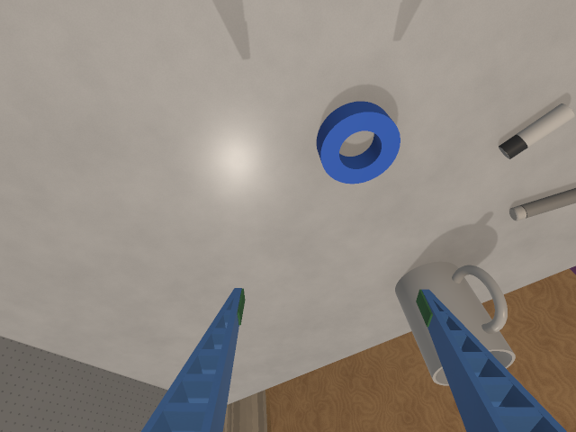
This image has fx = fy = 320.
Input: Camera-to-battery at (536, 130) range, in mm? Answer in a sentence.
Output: The camera sees the battery at (536, 130) at a depth of 248 mm.
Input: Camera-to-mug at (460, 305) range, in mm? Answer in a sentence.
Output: The camera sees the mug at (460, 305) at a depth of 322 mm.
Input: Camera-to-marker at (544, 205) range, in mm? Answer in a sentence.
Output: The camera sees the marker at (544, 205) at a depth of 306 mm.
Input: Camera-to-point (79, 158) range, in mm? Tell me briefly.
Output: The camera sees point (79, 158) at a depth of 236 mm.
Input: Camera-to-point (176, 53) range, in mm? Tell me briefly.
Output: The camera sees point (176, 53) at a depth of 197 mm.
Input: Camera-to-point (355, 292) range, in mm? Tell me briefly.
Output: The camera sees point (355, 292) at a depth of 389 mm.
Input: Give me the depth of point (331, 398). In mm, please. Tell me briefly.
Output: Looking through the camera, point (331, 398) is about 653 mm away.
